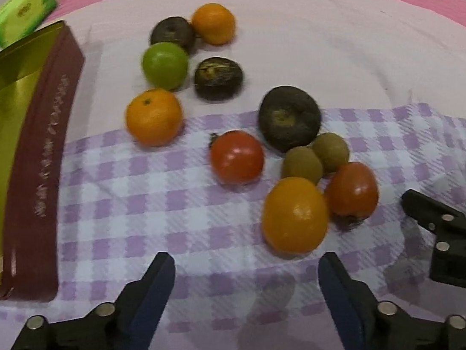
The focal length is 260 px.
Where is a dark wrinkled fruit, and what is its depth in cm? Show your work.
Pixel: (289, 118)
Endpoints: (258, 127), (318, 107)
Apparent span = √((318 − 258)² + (127 − 107)²) = 63 px
Actual span ≈ 4.0 cm
Distance = focal length × actual span ÷ apparent span = 260 × 4.0 ÷ 63 = 16.5 cm
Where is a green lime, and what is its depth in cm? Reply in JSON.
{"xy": [165, 65], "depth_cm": 16.3}
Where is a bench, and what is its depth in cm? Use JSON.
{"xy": [335, 39], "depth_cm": 21.8}
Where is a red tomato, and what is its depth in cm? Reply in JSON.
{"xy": [352, 189], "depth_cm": 13.4}
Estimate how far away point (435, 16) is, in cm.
28.7
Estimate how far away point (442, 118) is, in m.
0.188
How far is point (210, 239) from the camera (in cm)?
14.8
